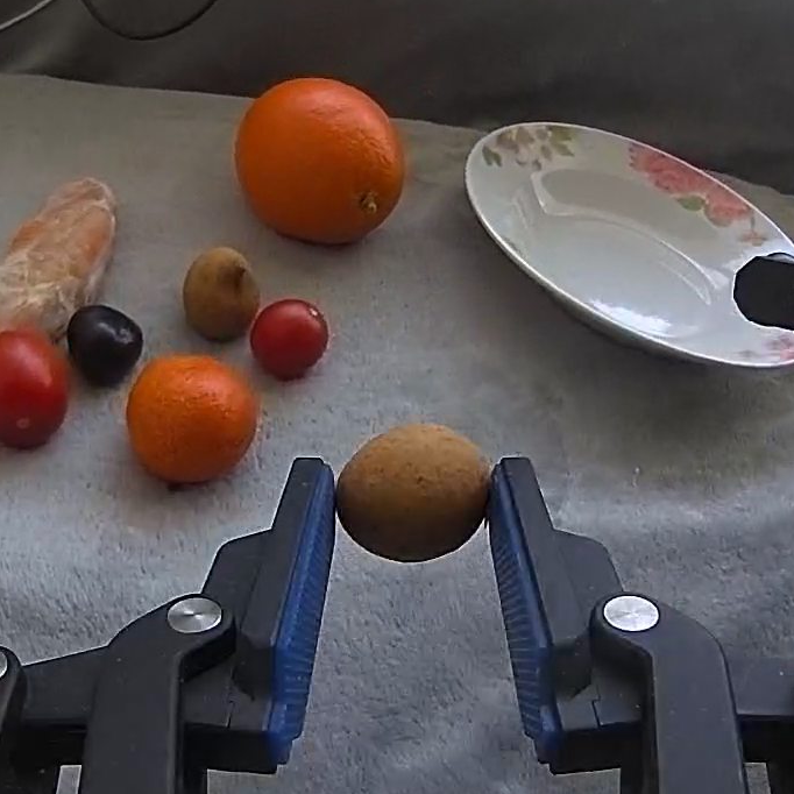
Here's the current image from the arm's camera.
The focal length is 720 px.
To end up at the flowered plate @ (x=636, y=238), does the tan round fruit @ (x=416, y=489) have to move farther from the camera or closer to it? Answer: Farther
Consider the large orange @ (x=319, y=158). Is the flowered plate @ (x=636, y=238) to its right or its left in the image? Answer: Right
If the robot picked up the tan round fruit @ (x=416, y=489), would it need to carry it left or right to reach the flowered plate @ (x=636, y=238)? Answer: Right
